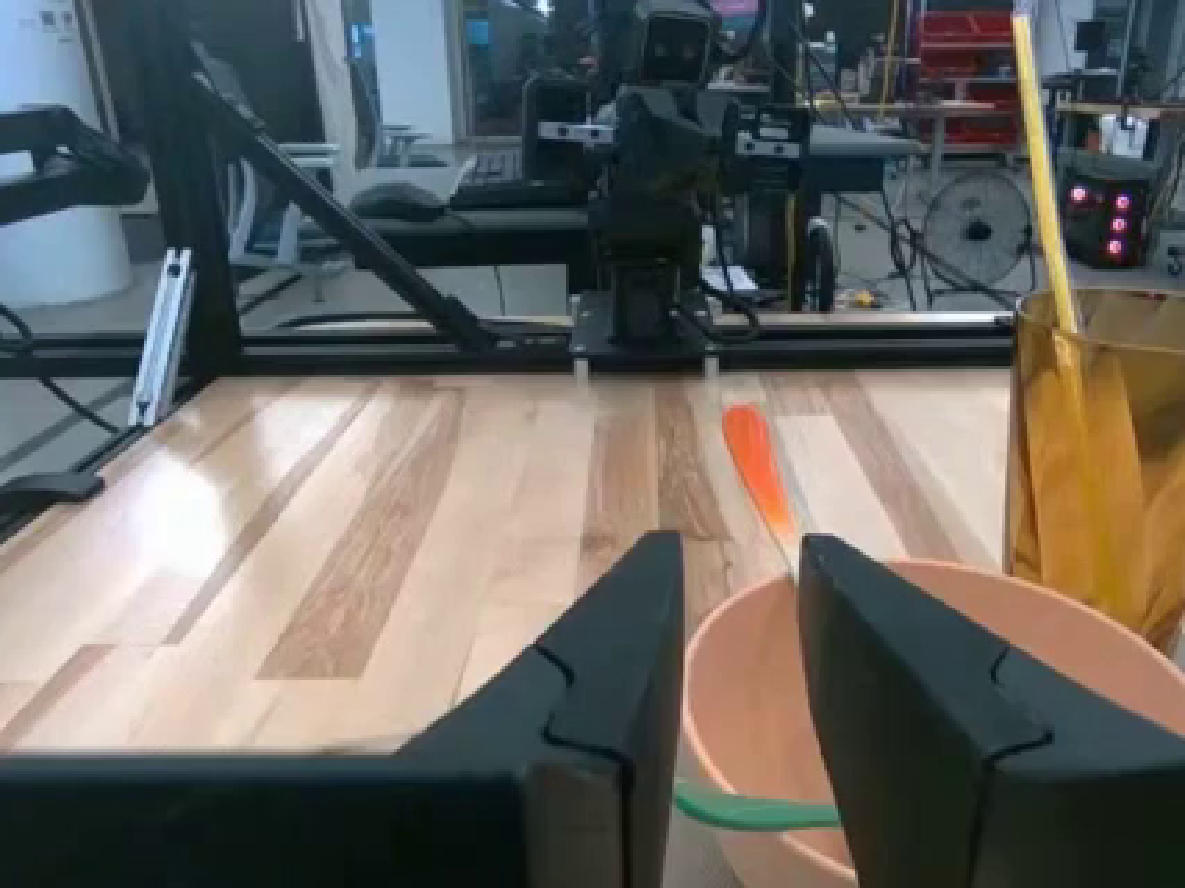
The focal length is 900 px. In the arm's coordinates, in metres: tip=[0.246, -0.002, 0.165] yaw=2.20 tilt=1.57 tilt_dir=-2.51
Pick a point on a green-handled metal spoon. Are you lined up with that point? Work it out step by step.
Green-handled metal spoon: pixel (750, 814)
Where the gripper would land, going straight down: below the image
Offset right in the image ≈ 0.013 m
Offset up in the image ≈ 0.076 m
Image right, in the arm's axes = (cos(yaw), sin(yaw)) = (cos(2.20), sin(2.20)) = (-0.589, 0.808)
Image up, in the arm's axes = (-sin(yaw), cos(yaw)) = (-0.808, -0.589)
Move = offset right × image right + offset up × image up = 0.013 × (-0.589, 0.808) + 0.076 × (-0.808, -0.589) = (-0.069, -0.034) m
New position = tip + move = (0.246, -0.002) + (-0.069, -0.034) = (0.177, -0.036) m
Distance to move = √((-0.069)² + (-0.034)²) = 0.077 m
Lined up (within 0.02 m)? 0.077 ≥ 0.02, so no
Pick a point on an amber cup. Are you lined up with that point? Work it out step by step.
Amber cup: pixel (1133, 434)
Where the gripper would land, going straight down: below the image
Offset right in the image ≈ 0.147 m
Offset up in the image ≈ 0.181 m
Image right, in the arm's axes = (cos(yaw), sin(yaw)) = (cos(2.20), sin(2.20)) = (-0.589, 0.808)
Image up, in the arm's axes = (-sin(yaw), cos(yaw)) = (-0.808, -0.589)
Move = offset right × image right + offset up × image up = 0.147 × (-0.589, 0.808) + 0.181 × (-0.808, -0.589) = (-0.233, 0.012) m
New position = tip + move = (0.246, -0.002) + (-0.233, 0.012) = (0.013, 0.010) m
Distance to move = √((-0.233)² + 0.012²) = 0.233 m
Lined up (within 0.02 m)? 0.233 ≥ 0.02, so no
